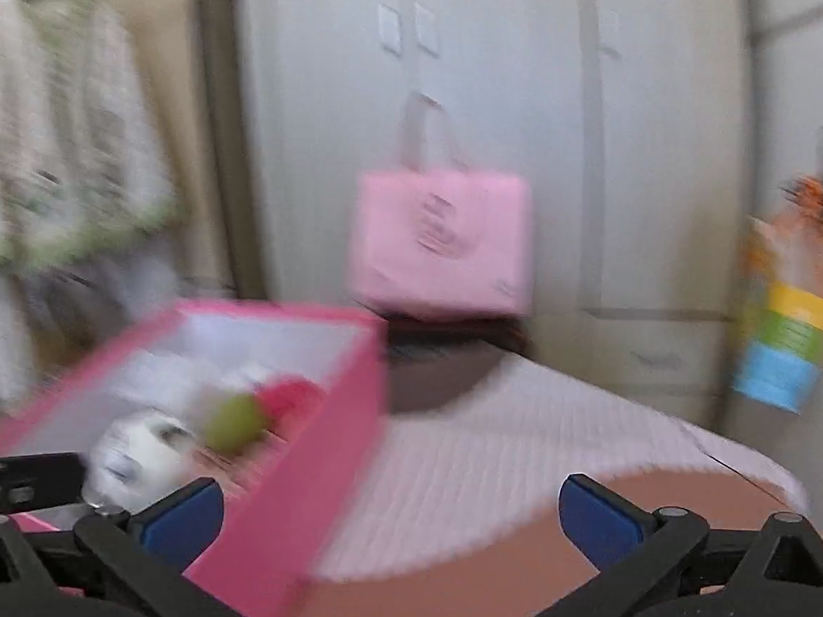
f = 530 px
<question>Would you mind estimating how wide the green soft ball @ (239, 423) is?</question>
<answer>about 1.4 in</answer>
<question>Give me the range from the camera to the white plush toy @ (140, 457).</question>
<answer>about 13.6 in</answer>
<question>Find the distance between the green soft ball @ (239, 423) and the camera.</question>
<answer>about 14.2 in</answer>
